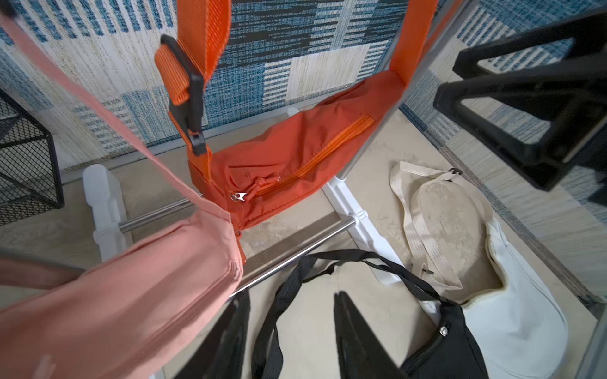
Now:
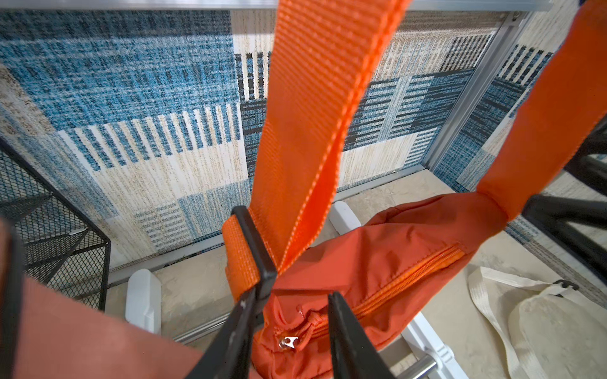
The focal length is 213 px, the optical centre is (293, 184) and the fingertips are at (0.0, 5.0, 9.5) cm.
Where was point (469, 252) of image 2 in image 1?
[377, 118]
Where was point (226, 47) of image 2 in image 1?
out of view
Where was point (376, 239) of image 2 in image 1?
[312, 118]
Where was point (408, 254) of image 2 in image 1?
[334, 125]
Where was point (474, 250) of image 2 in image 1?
[381, 116]
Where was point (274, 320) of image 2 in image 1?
[227, 183]
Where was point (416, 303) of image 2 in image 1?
[337, 162]
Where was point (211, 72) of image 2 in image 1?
out of view
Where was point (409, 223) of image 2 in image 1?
[338, 101]
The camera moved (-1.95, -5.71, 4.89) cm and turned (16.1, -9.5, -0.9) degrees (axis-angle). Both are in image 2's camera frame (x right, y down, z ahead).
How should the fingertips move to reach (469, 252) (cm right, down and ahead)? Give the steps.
In image 1: (377, 118)
Lens distortion: small, but non-square pixels can throw off triangulation
Depth ≈ 19.2 cm
Right of the camera ≈ 15.9 cm
Down from the camera ≈ 5.8 cm
From the fingertips = (right, down, depth) − fingertips = (15.9, 5.8, 19.2) − (0.0, 5.0, 9.5) = (15.9, 0.8, 9.7) cm
Would the fingertips close on that exact spot? no
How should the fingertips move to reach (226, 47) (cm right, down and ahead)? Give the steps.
In image 1: out of view, so can't triangulate
Depth ≈ 25.4 cm
Right of the camera ≈ -8.0 cm
Down from the camera ≈ -15.3 cm
From the fingertips = (right, down, depth) − fingertips = (-8.0, -15.3, 25.4) − (0.0, 5.0, 9.5) = (-8.0, -20.3, 15.9) cm
Would the fingertips close on that exact spot? no
